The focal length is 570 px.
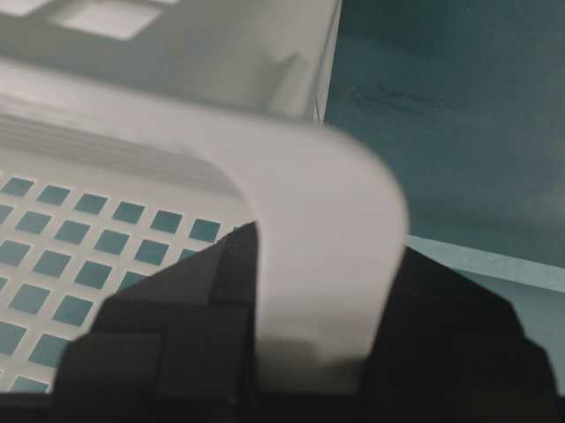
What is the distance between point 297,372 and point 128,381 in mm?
28

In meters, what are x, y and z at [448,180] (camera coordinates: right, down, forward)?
(0.063, -0.015, 0.214)

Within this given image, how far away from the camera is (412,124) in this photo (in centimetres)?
20.5

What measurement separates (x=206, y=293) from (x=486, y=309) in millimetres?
49

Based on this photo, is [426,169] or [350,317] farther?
[426,169]

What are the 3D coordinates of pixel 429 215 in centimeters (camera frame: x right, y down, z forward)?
(5.9, -0.2, 22.5)

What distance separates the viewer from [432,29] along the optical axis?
0.184m

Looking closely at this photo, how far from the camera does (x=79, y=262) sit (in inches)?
9.39

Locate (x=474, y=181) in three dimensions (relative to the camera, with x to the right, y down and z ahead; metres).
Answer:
(0.072, -0.014, 0.211)

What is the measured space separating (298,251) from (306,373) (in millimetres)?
24

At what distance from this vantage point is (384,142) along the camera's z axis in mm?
211

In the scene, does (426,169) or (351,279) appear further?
(426,169)

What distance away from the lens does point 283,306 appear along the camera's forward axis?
0.297 feet

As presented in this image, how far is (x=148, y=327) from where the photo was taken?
9.1 cm

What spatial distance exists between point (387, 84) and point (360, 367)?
12.9cm

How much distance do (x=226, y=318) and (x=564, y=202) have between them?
161 mm

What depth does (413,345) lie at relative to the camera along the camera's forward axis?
0.092 m

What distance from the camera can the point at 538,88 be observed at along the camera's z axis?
18.6 cm

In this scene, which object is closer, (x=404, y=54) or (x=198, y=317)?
(x=198, y=317)

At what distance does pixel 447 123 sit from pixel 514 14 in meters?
0.041

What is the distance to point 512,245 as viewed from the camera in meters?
0.224
